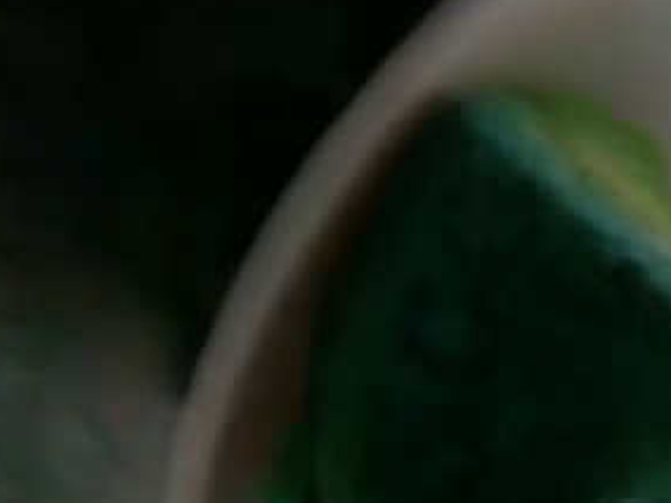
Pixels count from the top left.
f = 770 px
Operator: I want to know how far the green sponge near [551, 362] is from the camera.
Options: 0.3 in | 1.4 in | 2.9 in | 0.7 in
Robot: 2.9 in
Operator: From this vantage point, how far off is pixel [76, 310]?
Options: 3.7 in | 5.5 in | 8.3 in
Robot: 3.7 in
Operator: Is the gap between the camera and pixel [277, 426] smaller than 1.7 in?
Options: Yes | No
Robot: No
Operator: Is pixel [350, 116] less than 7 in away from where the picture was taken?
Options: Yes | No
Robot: Yes
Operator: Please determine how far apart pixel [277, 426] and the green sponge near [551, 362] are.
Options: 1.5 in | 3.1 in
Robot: 1.5 in
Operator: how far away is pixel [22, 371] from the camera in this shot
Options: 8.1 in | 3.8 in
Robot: 3.8 in
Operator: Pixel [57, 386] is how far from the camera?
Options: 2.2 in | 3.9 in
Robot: 3.9 in
